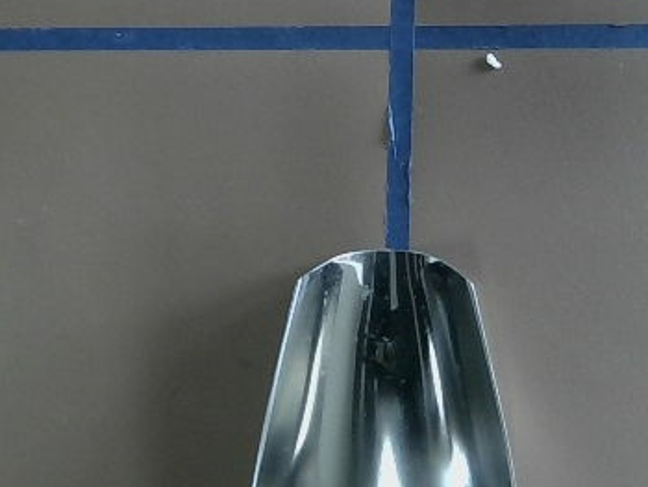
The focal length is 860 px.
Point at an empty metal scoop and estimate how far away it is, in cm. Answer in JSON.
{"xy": [382, 460], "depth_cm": 32.8}
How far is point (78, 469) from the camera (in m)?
0.363
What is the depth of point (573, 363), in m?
0.347
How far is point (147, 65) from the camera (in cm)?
37.0
